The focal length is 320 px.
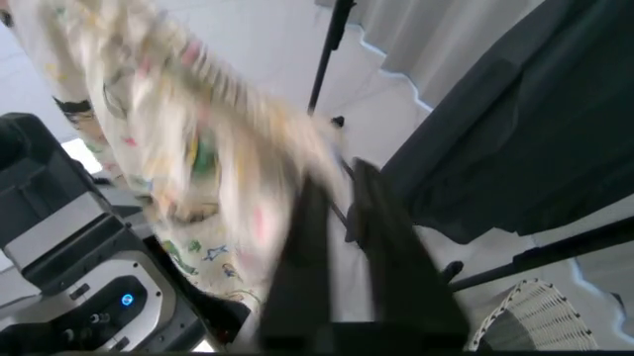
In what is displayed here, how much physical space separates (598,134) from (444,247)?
2.541ft

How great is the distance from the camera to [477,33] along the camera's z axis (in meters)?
1.14

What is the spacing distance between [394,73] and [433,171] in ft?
3.59

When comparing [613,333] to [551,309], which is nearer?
[551,309]

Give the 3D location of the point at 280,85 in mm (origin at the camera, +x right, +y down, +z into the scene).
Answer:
(-142, -395, 1389)

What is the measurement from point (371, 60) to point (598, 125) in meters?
1.23

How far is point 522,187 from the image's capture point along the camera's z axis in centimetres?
61.1

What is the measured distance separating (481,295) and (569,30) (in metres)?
1.01

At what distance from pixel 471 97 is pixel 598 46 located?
139mm

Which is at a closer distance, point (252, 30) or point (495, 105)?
point (495, 105)

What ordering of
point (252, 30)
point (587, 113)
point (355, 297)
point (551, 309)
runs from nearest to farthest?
point (587, 113) → point (551, 309) → point (355, 297) → point (252, 30)

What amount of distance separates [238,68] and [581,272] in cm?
162.0

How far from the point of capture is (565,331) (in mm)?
689

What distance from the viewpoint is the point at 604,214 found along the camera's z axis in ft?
3.29

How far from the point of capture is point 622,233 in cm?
49.7

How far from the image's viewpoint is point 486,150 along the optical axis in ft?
1.74

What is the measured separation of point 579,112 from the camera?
44.0 cm

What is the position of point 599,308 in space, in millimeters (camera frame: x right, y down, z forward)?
(1073, 496, 1168)

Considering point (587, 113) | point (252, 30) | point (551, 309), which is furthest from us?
point (252, 30)

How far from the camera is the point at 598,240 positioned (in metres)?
0.53

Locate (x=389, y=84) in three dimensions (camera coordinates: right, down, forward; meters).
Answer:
(0.367, -0.441, 1.532)

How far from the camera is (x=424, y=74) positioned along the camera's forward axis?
1.43m

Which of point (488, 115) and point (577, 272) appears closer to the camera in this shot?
point (488, 115)
